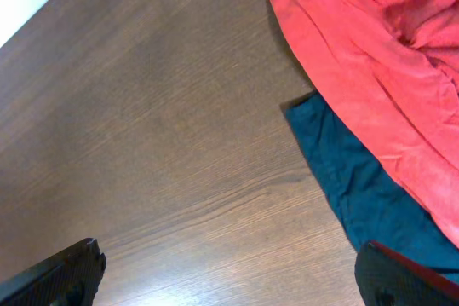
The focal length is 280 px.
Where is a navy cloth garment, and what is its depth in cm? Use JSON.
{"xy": [380, 214], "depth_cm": 31.1}
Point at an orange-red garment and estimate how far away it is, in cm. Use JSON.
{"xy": [400, 58], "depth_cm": 26.6}
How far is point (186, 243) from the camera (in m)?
0.41
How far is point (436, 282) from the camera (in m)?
0.06
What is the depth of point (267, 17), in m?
0.34
